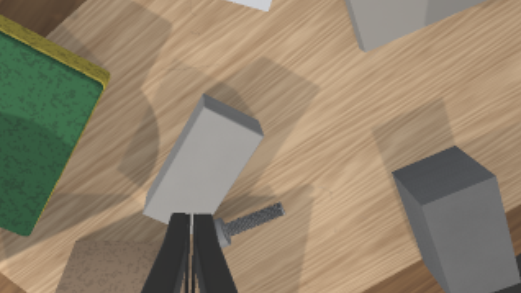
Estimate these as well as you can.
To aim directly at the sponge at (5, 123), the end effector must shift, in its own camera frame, up.
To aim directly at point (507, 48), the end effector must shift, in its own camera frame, up.
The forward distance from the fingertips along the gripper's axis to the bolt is 77 mm.
